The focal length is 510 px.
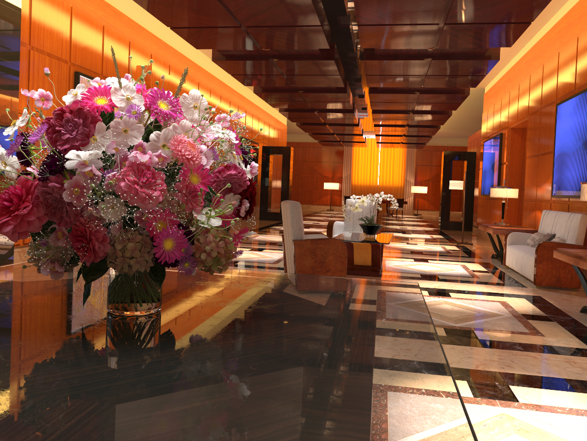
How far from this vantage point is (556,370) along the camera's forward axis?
3.26 metres

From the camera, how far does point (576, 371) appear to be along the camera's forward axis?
3.27 meters

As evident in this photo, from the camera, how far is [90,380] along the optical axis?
0.88 m

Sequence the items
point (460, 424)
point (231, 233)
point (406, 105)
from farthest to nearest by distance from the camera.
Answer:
1. point (406, 105)
2. point (231, 233)
3. point (460, 424)

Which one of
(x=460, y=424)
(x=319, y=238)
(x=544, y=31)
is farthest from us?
(x=544, y=31)

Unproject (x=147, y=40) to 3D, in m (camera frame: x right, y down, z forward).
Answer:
(-2.63, -2.86, 9.11)

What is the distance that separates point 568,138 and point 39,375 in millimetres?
7843

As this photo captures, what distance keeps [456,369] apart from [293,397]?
2.68 metres

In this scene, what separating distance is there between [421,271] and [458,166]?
2132cm

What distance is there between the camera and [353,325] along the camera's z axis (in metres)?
1.31

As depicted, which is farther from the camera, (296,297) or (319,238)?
(319,238)

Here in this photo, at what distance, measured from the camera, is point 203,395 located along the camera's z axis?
33.0 inches

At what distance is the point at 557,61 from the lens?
809 cm

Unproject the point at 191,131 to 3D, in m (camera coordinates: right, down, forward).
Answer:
(-0.25, -0.17, 1.25)

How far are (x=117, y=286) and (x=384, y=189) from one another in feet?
88.5

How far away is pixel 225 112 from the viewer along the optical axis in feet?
43.2

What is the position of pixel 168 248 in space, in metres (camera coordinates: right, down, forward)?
(-0.28, 0.11, 1.15)

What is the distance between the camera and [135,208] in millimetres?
1172

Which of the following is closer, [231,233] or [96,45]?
[96,45]

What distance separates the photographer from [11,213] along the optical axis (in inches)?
45.0

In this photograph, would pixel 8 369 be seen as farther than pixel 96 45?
No

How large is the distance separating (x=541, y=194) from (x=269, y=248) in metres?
4.78

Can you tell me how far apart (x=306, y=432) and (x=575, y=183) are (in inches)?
288
